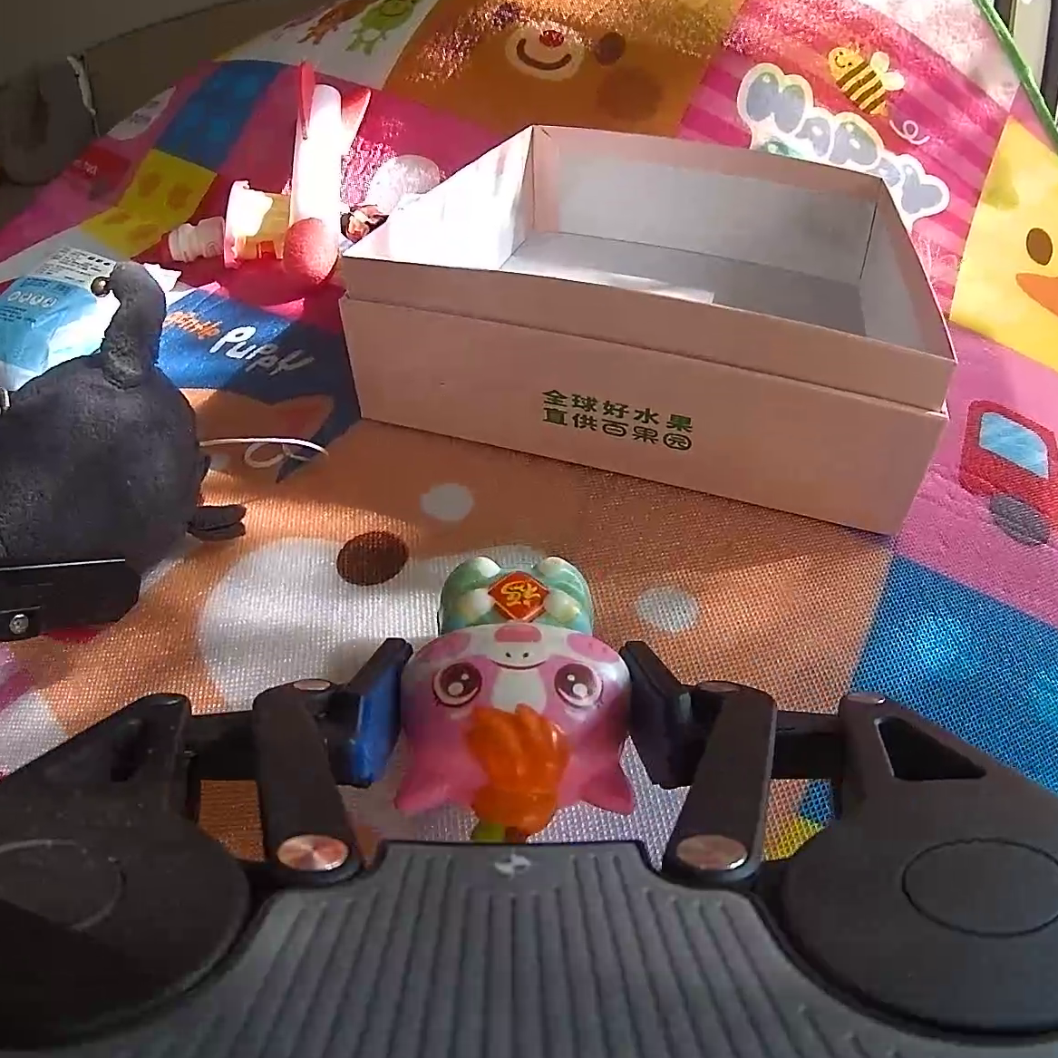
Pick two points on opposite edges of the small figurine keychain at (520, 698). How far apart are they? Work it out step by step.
Real size ≈ 3.9 cm
Endpoints: (400, 700), (628, 698)
Apparent size = √((628 − 400)² + (700 − 698)²) = 228 px
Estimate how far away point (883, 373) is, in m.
0.17
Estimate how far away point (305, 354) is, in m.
0.30
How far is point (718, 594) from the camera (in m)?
0.19
